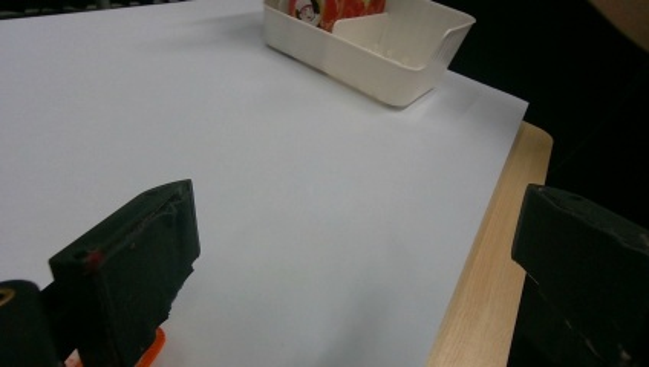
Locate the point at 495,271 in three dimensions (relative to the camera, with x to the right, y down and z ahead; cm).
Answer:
(12.7, 6.5, 24.7)

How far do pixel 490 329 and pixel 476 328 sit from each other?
0.01 meters

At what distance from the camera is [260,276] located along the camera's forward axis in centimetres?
18.9

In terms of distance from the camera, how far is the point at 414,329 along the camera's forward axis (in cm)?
18.4

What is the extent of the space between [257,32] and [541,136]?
0.42 metres

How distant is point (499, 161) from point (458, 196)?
3.75 inches

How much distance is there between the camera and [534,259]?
8.1 centimetres

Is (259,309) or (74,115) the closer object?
(259,309)

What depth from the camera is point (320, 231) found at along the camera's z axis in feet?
0.73

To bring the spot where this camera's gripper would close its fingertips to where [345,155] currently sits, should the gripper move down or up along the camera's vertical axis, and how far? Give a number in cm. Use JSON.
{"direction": "up", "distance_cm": 3.3}

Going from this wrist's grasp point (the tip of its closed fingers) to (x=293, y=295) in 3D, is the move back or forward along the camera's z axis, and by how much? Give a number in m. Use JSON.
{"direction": "forward", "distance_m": 0.070}

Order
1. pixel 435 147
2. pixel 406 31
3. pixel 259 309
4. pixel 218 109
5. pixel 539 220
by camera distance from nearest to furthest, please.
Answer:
1. pixel 539 220
2. pixel 259 309
3. pixel 218 109
4. pixel 435 147
5. pixel 406 31

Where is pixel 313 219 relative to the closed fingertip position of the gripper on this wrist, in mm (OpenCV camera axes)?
(-18, 17, 115)

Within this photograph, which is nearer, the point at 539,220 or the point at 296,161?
the point at 539,220

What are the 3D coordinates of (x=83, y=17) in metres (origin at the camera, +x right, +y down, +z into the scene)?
(-0.285, -0.197, 0.389)

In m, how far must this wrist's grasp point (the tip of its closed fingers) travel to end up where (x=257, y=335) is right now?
0.09

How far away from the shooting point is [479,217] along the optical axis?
0.27 m

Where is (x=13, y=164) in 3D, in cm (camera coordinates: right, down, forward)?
(-19.9, -1.3, 21.1)

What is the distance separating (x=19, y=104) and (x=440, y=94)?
433 mm

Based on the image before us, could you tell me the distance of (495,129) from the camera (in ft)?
1.30

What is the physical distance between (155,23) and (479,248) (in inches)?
17.85

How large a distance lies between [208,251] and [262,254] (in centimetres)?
3.1

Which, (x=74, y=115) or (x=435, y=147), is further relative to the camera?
(x=435, y=147)

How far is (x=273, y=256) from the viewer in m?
0.20

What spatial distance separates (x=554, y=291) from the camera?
0.07m

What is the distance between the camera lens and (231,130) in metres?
0.28

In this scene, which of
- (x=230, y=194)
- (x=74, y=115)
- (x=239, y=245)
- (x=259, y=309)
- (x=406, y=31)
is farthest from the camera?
(x=406, y=31)
